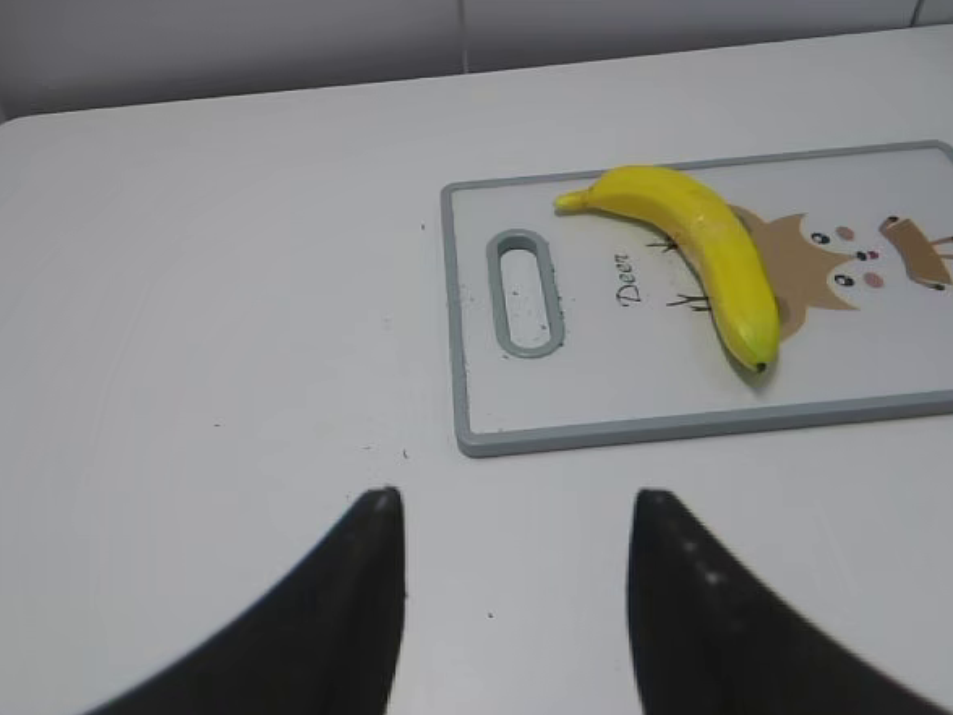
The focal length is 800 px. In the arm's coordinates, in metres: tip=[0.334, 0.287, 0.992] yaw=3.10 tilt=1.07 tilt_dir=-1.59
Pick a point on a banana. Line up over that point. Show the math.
Banana: pixel (665, 198)
Where the gripper would land: below the image
Gap right in the image ≈ 0.090 m
Gap up in the image ≈ 0.341 m
Image right, in the arm's axes = (cos(yaw), sin(yaw)) = (cos(3.10), sin(3.10)) = (-0.999, 0.042)
Image up, in the arm's axes = (-sin(yaw), cos(yaw)) = (-0.042, -0.999)
Move = gap right × image right + gap up × image up = 0.090 × (-0.999, 0.042) + 0.341 × (-0.042, -0.999) = (-0.104, -0.337) m
Goal = tip + move = (0.334, 0.287) + (-0.104, -0.337) = (0.230, -0.050) m
Distance to move = √((-0.104)² + (-0.337)²) = 0.353 m
Lined up before moving (within 0.02 m)? 0.353 ≥ 0.02, so no
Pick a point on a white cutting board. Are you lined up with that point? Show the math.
White cutting board: pixel (892, 346)
Where the gripper would land: below the image
Gap right in the image ≈ 0.204 m
Gap up in the image ≈ 0.238 m
Image right, in the arm's axes = (cos(yaw), sin(yaw)) = (cos(3.10), sin(3.10)) = (-0.999, 0.042)
Image up, in the arm's axes = (-sin(yaw), cos(yaw)) = (-0.042, -0.999)
Move = gap right × image right + gap up × image up = 0.204 × (-0.999, 0.042) + 0.238 × (-0.042, -0.999) = (-0.214, -0.229) m
Goal = tip + move = (0.334, 0.287) + (-0.214, -0.229) = (0.120, 0.058) m
Distance to move = √((-0.214)² + (-0.229)²) = 0.313 m
Lined up (within 0.02 m)? 0.313 ≥ 0.02, so no
